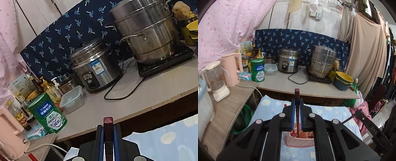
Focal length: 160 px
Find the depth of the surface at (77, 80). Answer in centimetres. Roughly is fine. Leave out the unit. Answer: 111
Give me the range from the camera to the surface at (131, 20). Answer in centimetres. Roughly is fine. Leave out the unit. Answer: 63
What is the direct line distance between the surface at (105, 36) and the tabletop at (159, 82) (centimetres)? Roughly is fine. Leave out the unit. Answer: 55
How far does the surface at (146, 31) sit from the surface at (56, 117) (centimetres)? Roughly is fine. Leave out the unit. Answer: 57
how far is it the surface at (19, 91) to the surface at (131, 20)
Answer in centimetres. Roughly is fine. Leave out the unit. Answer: 92
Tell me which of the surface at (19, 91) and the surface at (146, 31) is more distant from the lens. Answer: surface at (19, 91)
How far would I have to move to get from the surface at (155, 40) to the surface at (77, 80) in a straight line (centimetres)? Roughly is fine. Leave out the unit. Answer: 63
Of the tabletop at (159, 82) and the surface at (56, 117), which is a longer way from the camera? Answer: surface at (56, 117)
